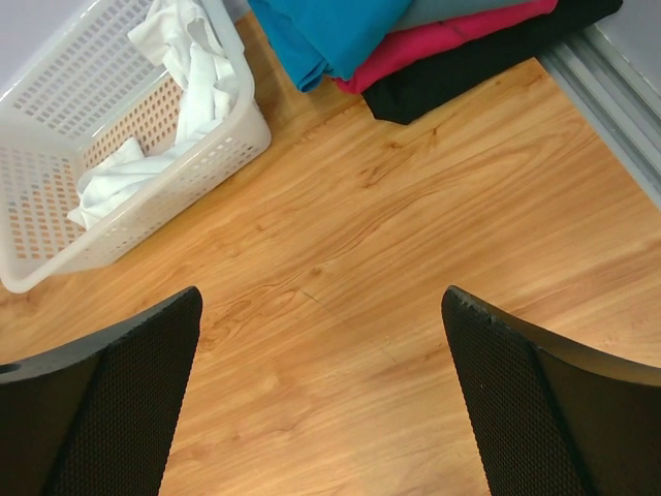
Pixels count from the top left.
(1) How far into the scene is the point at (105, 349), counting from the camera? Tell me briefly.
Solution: The point at (105, 349) appears at a camera distance of 3.5in.
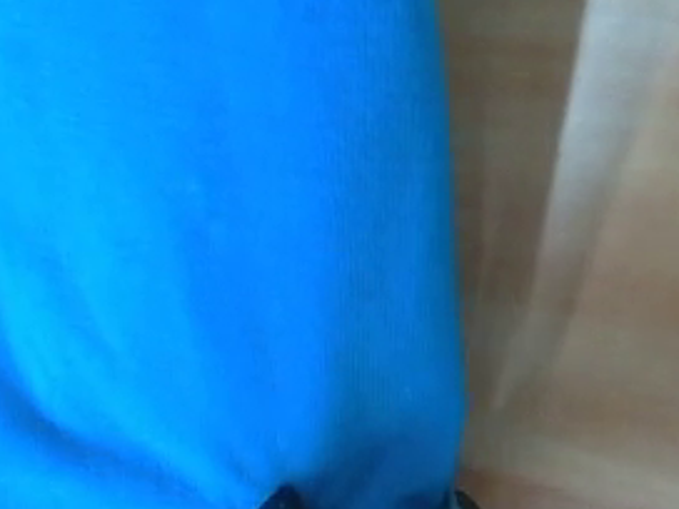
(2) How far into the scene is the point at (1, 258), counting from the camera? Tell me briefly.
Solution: The point at (1, 258) appears at a camera distance of 6.2in.
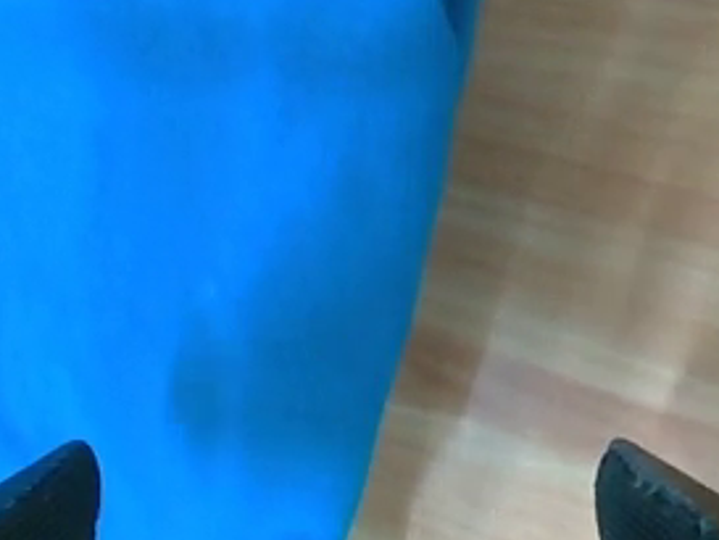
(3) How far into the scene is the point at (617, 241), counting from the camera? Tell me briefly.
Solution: The point at (617, 241) appears at a camera distance of 6.2in.
